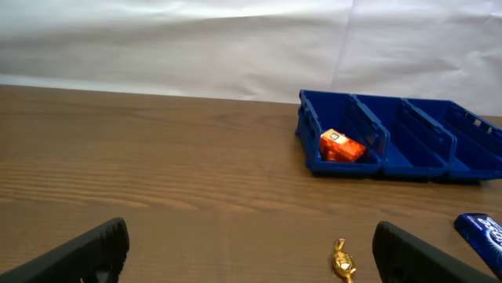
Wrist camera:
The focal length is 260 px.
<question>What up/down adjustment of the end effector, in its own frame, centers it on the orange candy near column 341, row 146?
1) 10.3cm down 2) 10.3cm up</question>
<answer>1</answer>
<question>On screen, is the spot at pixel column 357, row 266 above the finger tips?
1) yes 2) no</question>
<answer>2</answer>
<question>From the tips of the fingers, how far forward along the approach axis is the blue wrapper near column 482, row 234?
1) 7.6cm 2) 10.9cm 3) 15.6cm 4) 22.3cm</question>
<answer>3</answer>
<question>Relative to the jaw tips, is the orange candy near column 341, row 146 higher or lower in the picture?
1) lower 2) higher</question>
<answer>2</answer>
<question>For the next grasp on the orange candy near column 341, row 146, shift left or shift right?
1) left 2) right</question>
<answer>2</answer>
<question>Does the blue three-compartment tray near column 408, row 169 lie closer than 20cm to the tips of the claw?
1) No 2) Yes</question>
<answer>1</answer>
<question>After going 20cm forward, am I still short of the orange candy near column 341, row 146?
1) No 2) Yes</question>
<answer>2</answer>
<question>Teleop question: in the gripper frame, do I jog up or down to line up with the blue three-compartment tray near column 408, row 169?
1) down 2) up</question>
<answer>1</answer>
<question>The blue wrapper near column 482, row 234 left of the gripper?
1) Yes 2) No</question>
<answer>2</answer>
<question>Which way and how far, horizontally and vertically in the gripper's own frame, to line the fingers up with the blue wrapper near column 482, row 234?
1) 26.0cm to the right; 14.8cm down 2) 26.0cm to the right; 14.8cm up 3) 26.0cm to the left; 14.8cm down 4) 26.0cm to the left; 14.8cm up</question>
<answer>1</answer>
